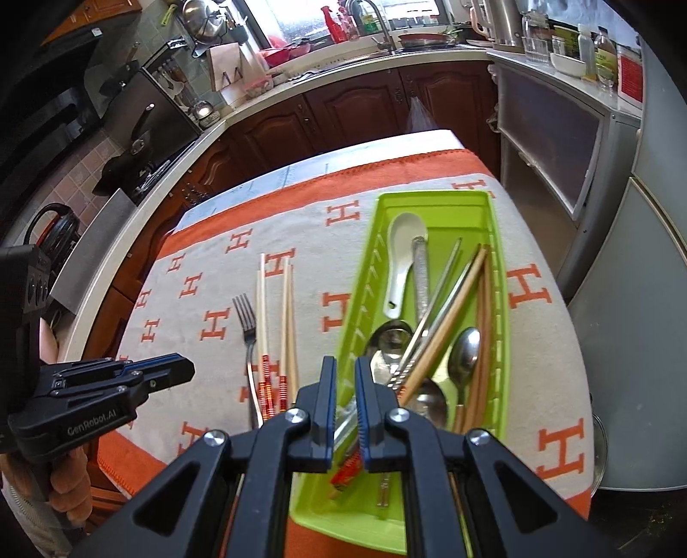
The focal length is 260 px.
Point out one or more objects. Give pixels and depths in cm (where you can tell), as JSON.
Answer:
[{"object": "white ceramic spoon", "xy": [403, 257], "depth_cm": 25.0}, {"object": "green utensil tray", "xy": [498, 274], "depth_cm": 18.0}, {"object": "fork", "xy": [248, 338], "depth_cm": 27.1}, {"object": "grey cabinet", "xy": [558, 142]}]

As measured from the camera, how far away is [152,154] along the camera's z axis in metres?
0.689

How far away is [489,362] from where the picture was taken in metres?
0.170

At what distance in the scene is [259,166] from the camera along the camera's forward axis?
40.96 inches

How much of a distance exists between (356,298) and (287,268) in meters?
0.136

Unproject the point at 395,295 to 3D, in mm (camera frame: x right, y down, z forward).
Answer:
(43, -1, 220)

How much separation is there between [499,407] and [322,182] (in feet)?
1.285

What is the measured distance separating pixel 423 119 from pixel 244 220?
802 millimetres

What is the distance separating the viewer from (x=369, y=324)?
8.69 inches

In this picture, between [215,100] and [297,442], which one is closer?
[297,442]

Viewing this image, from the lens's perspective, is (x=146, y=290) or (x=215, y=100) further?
(x=215, y=100)

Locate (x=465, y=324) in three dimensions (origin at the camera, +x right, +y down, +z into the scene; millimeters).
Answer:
(101, 24, 202)

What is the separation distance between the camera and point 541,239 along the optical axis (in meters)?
0.698

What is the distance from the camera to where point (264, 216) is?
1.317ft

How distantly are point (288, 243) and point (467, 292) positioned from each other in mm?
232

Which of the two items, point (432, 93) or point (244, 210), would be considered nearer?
point (244, 210)

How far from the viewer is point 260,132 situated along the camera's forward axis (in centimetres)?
89.7

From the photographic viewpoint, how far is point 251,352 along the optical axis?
260 millimetres
